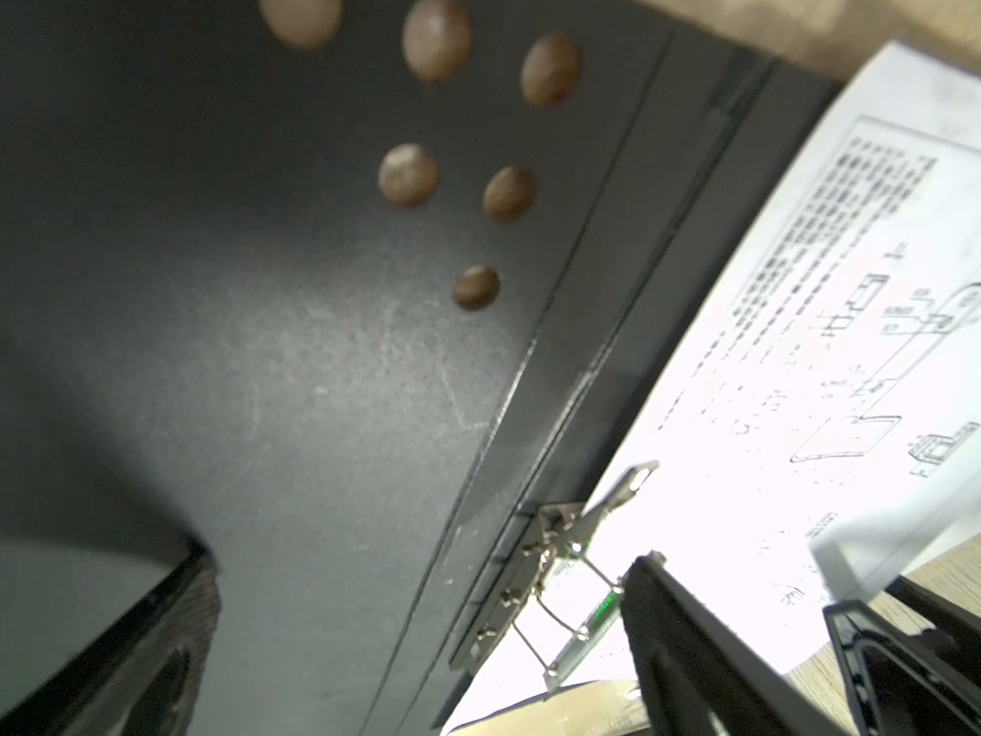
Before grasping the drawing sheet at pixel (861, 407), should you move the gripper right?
yep
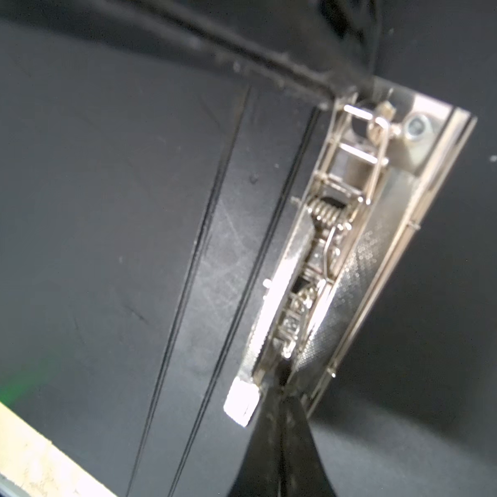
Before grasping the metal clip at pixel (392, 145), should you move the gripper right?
yep
